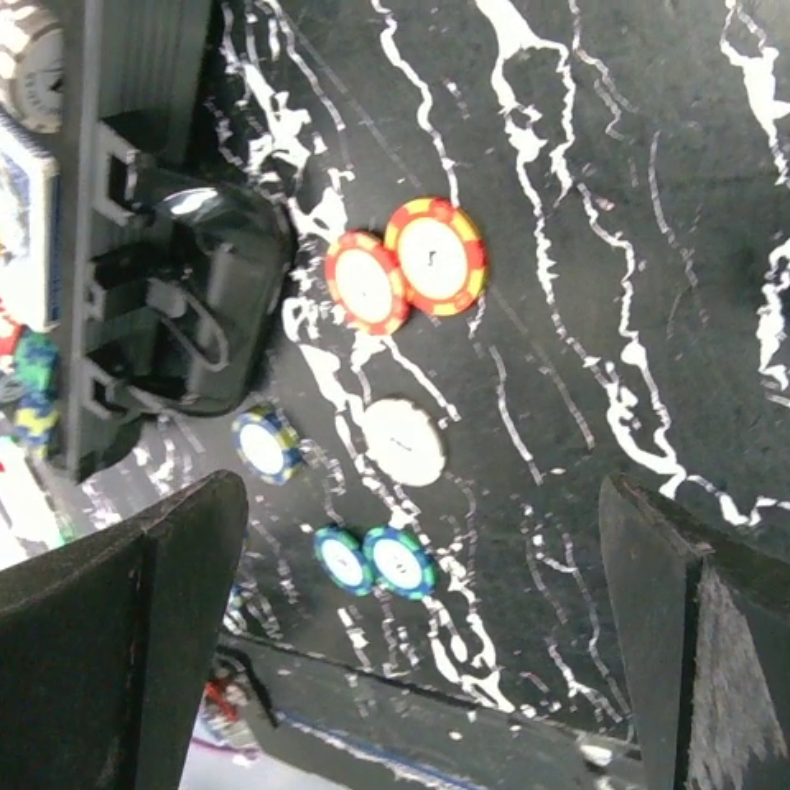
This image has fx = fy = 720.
1. What's the remaining forward stroke to the white disc @ (404,443) in cm? Round it. Number only.
9
2. Is the white disc @ (404,443) leftward or rightward of the gripper?
left
